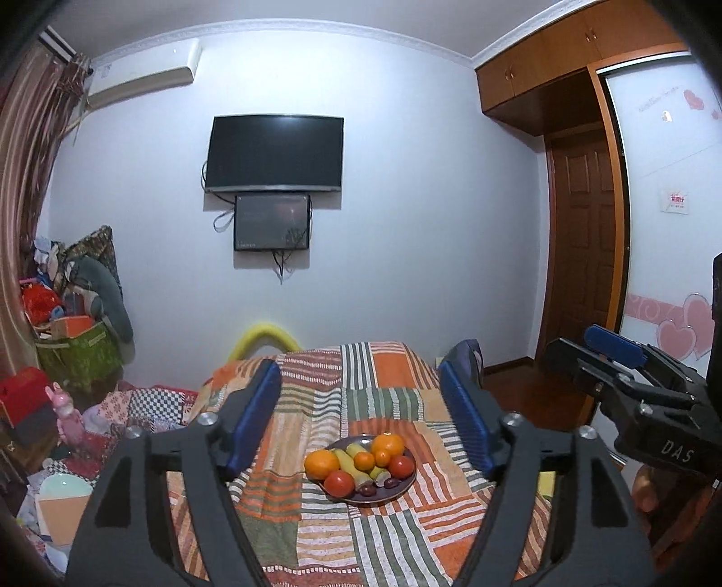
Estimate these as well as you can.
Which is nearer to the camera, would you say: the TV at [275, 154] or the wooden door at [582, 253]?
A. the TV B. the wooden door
A.
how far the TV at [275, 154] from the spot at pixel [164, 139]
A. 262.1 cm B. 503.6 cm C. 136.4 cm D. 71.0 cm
D.
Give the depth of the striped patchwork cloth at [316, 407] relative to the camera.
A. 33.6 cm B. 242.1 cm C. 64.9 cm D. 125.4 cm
C.
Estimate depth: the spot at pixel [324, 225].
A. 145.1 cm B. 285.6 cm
A.
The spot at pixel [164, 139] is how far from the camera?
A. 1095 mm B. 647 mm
A.
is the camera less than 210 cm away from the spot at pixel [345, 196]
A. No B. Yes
B.
